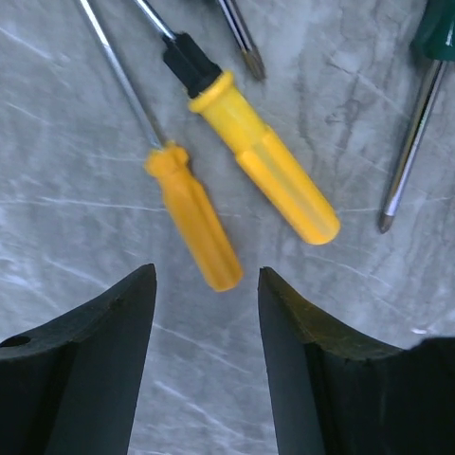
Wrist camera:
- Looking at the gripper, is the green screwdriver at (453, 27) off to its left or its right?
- right
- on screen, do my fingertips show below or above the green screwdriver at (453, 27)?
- below
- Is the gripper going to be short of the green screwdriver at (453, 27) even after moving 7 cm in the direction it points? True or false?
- false
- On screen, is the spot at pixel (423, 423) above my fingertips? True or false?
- false
